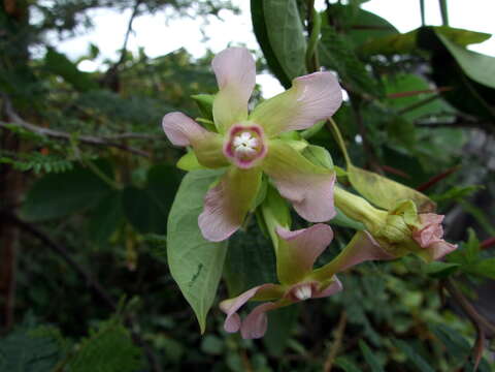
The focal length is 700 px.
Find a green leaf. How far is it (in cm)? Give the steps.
Position in the image: (194, 247)
Edges: (190, 173), (202, 332)
Size in pixels = sqrt((202 - 190)**2 + (332 - 173)**2) = 159 px
Physical size ~ 3.4 cm
Distance = focal length * physical size / size in pixels = 700 * 3.4 / 159 = 15.0 cm
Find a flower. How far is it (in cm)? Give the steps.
Position in the image: (259, 145)
Edges: (226, 238), (249, 52)
Size in pixels = sqrt((249 - 226)**2 + (238 - 52)**2) = 187 px
Physical size ~ 3.8 cm
Distance = focal length * physical size / size in pixels = 700 * 3.8 / 187 = 14.2 cm
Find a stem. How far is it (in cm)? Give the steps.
Position in the image: (312, 37)
Edges: (312, 71), (314, 0)
Size in pixels = sqrt((314 - 312)**2 + (71 - 0)**2) = 71 px
Physical size ~ 1.6 cm
Distance = focal length * physical size / size in pixels = 700 * 1.6 / 71 = 15.8 cm
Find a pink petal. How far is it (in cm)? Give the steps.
Position in the image: (300, 104)
Edges: (257, 123), (339, 85)
Size in pixels = sqrt((339 - 257)**2 + (123 - 85)**2) = 90 px
Physical size ~ 1.9 cm
Distance = focal length * physical size / size in pixels = 700 * 1.9 / 90 = 14.8 cm
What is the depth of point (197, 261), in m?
0.148
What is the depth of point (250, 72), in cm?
14.2
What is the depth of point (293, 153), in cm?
14.3
